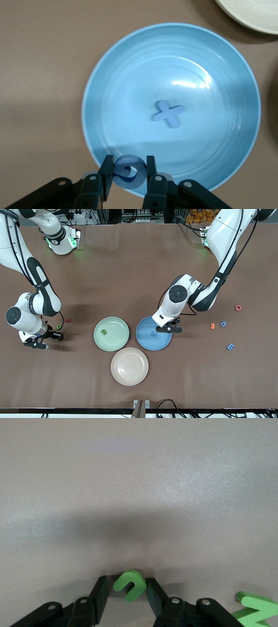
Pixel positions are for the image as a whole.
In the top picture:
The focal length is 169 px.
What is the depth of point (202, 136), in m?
0.209
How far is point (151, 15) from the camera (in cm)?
19.8
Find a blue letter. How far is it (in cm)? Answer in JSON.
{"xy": [129, 171], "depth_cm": 14.5}
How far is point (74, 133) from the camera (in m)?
0.208
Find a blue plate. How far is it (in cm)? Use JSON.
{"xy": [226, 144], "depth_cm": 20.5}
